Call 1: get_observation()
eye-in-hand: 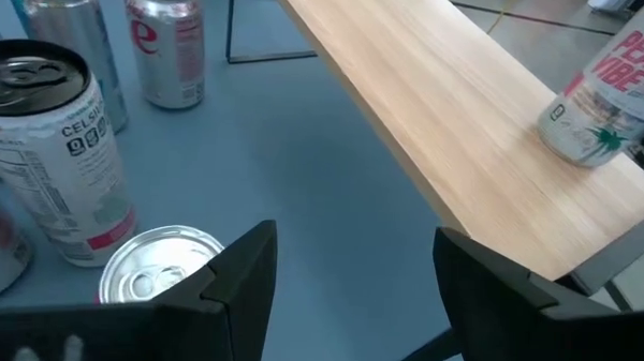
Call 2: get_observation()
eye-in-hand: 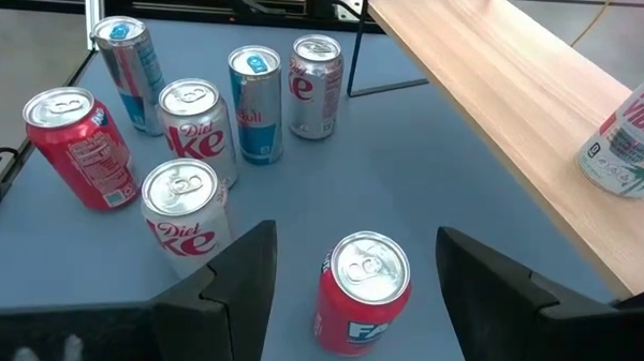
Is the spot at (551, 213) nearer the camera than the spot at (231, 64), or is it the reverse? spot at (551, 213)
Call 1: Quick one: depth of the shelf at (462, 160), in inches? 8.6
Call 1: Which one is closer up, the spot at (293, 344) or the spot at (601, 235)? spot at (601, 235)
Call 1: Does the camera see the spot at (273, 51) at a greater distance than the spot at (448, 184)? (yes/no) yes
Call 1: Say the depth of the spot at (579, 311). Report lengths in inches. 2.3
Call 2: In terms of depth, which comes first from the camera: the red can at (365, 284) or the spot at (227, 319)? spot at (227, 319)
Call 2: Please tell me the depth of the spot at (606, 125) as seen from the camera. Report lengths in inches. 10.4
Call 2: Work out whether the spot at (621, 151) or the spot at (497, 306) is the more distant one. spot at (621, 151)
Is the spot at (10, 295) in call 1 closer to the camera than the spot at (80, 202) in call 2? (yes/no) yes
